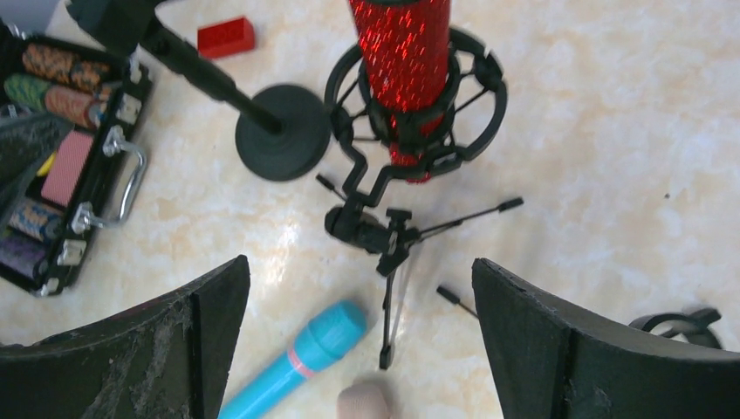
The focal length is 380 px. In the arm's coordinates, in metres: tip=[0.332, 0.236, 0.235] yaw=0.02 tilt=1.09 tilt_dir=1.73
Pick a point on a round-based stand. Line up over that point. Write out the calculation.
Round-based stand: pixel (281, 154)
Where the gripper would land: (393, 272)
Error right in the image ≈ -0.142 m
Error up in the image ≈ 0.129 m
Image right, in the arm's axes = (cos(yaw), sin(yaw)) = (cos(0.02), sin(0.02)) = (1.000, 0.020)
Image up, in the arm's axes = (-sin(yaw), cos(yaw)) = (-0.020, 1.000)
Move = error right × image right + error up × image up = -0.142 × (1.000, 0.020) + 0.129 × (-0.020, 1.000) = (-0.145, 0.126) m
New position = tip + move = (0.332, 0.236) + (-0.145, 0.126) = (0.187, 0.362) m
Length of the move = √((-0.145)² + 0.126²) = 0.192 m
Lined up already (within 0.02 m)? 0.192 ≥ 0.02, so no
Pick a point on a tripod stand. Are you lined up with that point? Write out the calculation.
Tripod stand: pixel (352, 226)
Where the gripper would land: (393, 272)
Error right in the image ≈ -0.012 m
Error up in the image ≈ 0.020 m
Image right, in the arm's axes = (cos(yaw), sin(yaw)) = (cos(0.02), sin(0.02)) = (1.000, 0.020)
Image up, in the arm's axes = (-sin(yaw), cos(yaw)) = (-0.020, 1.000)
Move = error right × image right + error up × image up = -0.012 × (1.000, 0.020) + 0.020 × (-0.020, 1.000) = (-0.012, 0.020) m
New position = tip + move = (0.332, 0.236) + (-0.012, 0.020) = (0.320, 0.256) m
Length of the move = √((-0.012)² + 0.020²) = 0.023 m
Lined up (within 0.02 m)? 0.023 ≥ 0.02, so no
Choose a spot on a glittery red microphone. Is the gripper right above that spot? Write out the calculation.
Glittery red microphone: pixel (401, 25)
Where the gripper would land: (393, 272)
Error right in the image ≈ 0.022 m
Error up in the image ≈ 0.082 m
Image right, in the arm's axes = (cos(yaw), sin(yaw)) = (cos(0.02), sin(0.02)) = (1.000, 0.020)
Image up, in the arm's axes = (-sin(yaw), cos(yaw)) = (-0.020, 1.000)
Move = error right × image right + error up × image up = 0.022 × (1.000, 0.020) + 0.082 × (-0.020, 1.000) = (0.020, 0.082) m
New position = tip + move = (0.332, 0.236) + (0.020, 0.082) = (0.352, 0.318) m
Length of the move = √(0.020² + 0.082²) = 0.084 m
Lined up (within 0.02 m)? 0.084 ≥ 0.02, so no
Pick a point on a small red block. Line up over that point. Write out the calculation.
Small red block: pixel (227, 37)
Where the gripper would land: (393, 272)
Error right in the image ≈ -0.216 m
Error up in the image ≈ 0.275 m
Image right, in the arm's axes = (cos(yaw), sin(yaw)) = (cos(0.02), sin(0.02)) = (1.000, 0.020)
Image up, in the arm's axes = (-sin(yaw), cos(yaw)) = (-0.020, 1.000)
Move = error right × image right + error up × image up = -0.216 × (1.000, 0.020) + 0.275 × (-0.020, 1.000) = (-0.222, 0.271) m
New position = tip + move = (0.332, 0.236) + (-0.222, 0.271) = (0.110, 0.507) m
Length of the move = √((-0.222)² + 0.271²) = 0.350 m
Lined up already (within 0.02 m)? 0.350 ≥ 0.02, so no
